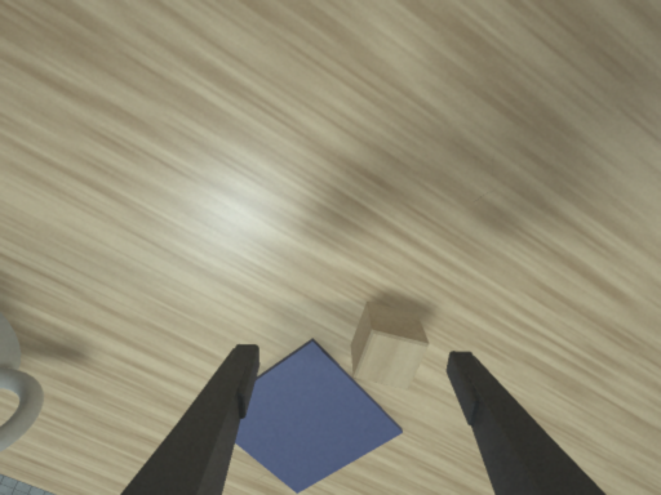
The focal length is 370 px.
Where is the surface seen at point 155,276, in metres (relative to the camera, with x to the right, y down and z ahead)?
(-0.092, 0.015, 0.196)

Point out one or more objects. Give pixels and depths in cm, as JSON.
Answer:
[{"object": "cube", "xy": [387, 346], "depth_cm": 17.7}, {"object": "tile", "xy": [311, 419], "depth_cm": 22.7}]

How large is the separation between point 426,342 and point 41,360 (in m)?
0.218

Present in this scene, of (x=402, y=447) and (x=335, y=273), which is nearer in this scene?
(x=335, y=273)

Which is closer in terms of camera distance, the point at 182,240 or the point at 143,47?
the point at 143,47

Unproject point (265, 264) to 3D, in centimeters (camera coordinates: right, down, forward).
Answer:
(-3.4, 0.9, 19.3)

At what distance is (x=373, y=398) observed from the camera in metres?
0.225

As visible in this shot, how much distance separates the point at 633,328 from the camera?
20.7 centimetres

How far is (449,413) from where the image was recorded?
229mm

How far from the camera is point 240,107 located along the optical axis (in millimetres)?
166

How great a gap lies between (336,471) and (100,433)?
0.501 feet

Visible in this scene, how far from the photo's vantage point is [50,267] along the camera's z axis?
0.637 feet

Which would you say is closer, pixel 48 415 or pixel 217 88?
pixel 217 88

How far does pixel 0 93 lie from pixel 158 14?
0.080 m

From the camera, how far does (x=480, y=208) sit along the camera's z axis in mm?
182

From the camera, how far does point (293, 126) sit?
168 millimetres

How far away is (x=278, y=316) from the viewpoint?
0.671 ft

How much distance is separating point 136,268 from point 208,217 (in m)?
0.050
